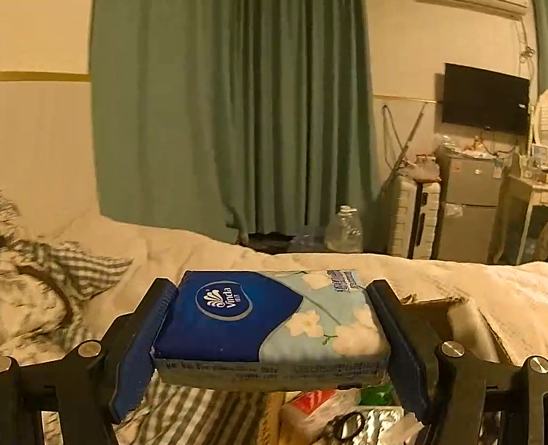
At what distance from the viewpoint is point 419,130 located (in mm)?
1961

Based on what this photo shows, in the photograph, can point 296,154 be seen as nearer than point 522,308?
No

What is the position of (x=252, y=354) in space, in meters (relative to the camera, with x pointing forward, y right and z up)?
(0.087, -0.006, -0.037)

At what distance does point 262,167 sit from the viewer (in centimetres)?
215.6

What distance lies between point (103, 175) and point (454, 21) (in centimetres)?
226.8

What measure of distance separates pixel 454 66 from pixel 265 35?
128.4 cm

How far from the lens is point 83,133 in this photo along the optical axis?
795mm

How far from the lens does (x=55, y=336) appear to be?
14.80 inches

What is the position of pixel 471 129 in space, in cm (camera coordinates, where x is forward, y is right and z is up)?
(184.4, 133.0, 60.2)

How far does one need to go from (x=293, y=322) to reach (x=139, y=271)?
2.051ft

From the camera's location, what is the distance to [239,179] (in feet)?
6.713

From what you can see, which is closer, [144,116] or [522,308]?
[522,308]

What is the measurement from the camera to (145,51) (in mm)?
1033

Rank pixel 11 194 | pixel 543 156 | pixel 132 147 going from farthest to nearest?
1. pixel 543 156
2. pixel 132 147
3. pixel 11 194

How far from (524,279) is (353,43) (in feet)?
5.900

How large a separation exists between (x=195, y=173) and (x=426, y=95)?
155.1cm

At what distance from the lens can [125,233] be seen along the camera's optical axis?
2.572ft

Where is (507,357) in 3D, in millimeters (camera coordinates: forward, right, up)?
(258, 244, -147)

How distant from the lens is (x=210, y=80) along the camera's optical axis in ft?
5.363

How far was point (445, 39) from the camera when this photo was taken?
1.729 meters

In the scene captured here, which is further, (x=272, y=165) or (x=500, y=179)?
(x=272, y=165)

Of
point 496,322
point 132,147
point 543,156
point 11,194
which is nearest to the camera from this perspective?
point 496,322

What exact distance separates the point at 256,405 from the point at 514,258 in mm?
2012
